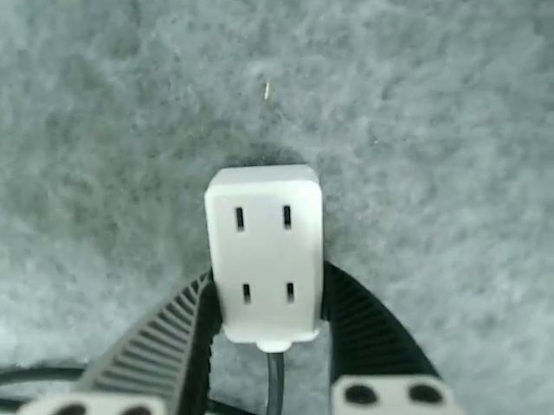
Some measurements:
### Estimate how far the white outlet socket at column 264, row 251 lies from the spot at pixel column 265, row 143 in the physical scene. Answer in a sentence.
Going straight from the spot at pixel column 265, row 143 to the white outlet socket at column 264, row 251 covers 3.4 cm.

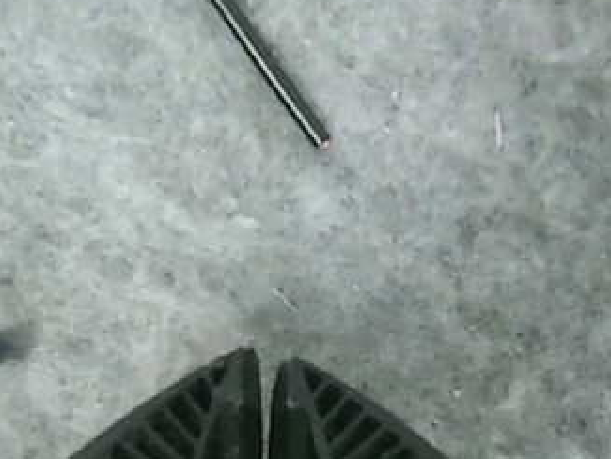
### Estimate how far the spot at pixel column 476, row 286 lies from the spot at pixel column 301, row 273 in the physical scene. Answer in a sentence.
Going straight from the spot at pixel column 301, row 273 to the spot at pixel column 476, row 286 covers 3.0 cm.

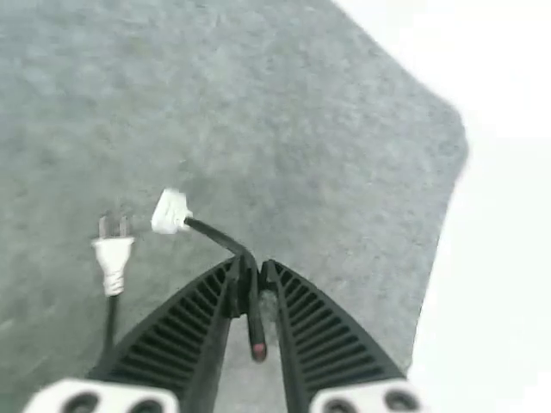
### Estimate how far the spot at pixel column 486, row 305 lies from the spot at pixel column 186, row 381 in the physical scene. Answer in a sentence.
Going straight from the spot at pixel column 186, row 381 to the spot at pixel column 486, row 305 covers 46.6 cm.

